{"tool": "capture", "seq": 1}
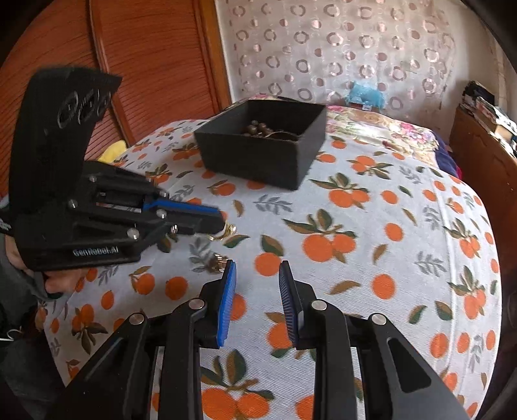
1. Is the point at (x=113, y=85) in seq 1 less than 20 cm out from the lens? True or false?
True.
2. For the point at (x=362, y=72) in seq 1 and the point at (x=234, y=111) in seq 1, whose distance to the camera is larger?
The point at (x=362, y=72) in seq 1.
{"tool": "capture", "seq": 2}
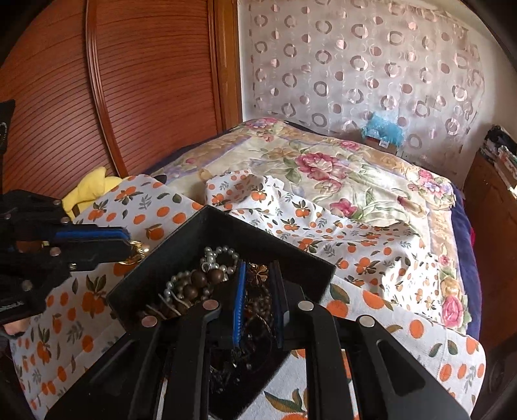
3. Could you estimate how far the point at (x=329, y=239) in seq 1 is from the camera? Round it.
16 cm.
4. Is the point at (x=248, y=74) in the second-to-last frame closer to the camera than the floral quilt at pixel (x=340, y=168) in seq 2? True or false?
False.
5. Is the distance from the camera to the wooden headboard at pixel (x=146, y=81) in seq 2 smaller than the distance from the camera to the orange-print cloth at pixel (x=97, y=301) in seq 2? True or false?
False.
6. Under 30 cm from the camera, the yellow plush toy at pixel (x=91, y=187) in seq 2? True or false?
False.
